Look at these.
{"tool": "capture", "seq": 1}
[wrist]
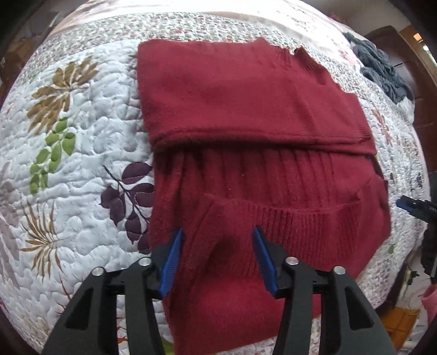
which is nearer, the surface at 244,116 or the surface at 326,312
The surface at 326,312

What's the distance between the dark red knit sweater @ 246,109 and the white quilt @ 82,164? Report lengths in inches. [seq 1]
7 inches

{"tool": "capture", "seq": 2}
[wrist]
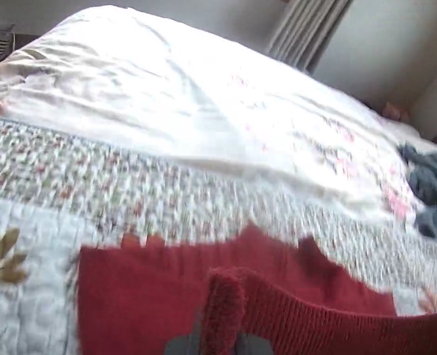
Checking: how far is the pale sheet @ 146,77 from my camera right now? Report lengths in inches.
27 inches

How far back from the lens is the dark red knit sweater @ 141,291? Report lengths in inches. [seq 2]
10 inches

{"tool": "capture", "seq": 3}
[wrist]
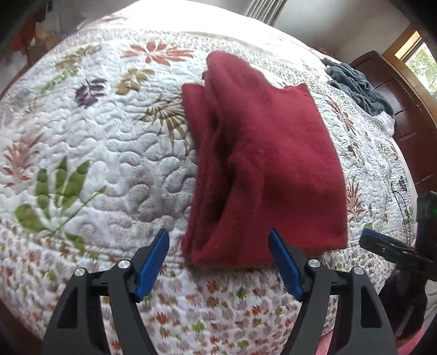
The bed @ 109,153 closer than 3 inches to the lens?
No

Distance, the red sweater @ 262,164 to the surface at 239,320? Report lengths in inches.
6 inches

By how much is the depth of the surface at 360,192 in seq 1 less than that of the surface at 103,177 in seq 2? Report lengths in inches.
7 inches

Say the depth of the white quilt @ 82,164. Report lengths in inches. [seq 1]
5 inches

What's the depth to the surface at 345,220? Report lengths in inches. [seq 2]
22 inches

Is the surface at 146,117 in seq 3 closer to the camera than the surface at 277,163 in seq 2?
Yes

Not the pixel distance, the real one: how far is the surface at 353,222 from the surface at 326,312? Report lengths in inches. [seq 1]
7 inches

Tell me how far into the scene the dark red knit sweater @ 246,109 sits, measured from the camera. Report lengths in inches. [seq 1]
6 inches

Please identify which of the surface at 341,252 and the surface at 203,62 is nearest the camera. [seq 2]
The surface at 341,252

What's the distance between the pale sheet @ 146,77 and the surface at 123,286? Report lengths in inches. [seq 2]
22 inches

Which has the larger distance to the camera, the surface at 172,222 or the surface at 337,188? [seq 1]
The surface at 337,188

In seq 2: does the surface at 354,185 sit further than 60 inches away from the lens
No

